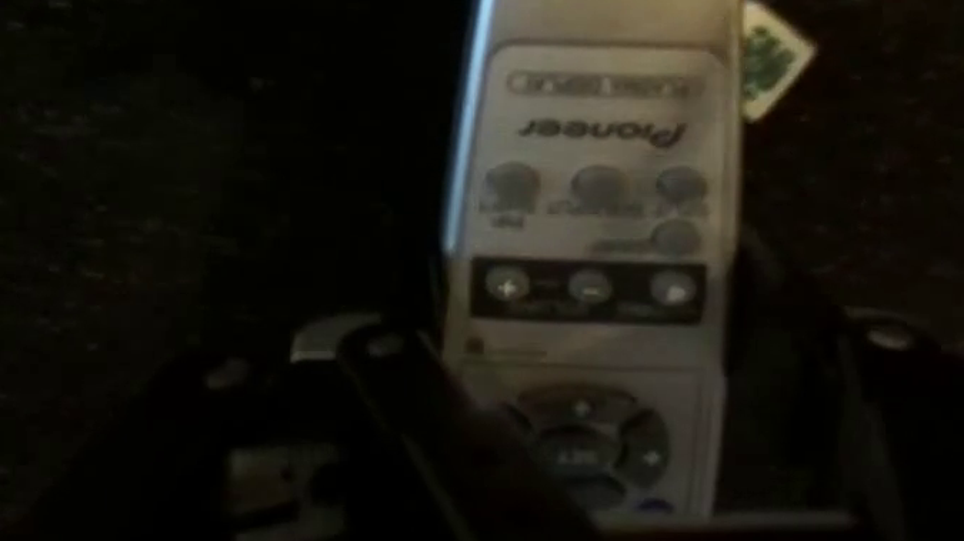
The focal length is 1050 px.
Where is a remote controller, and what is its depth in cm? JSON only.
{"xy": [593, 183], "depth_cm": 15.2}
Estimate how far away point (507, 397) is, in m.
0.161
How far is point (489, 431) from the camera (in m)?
0.100
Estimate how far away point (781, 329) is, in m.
0.139
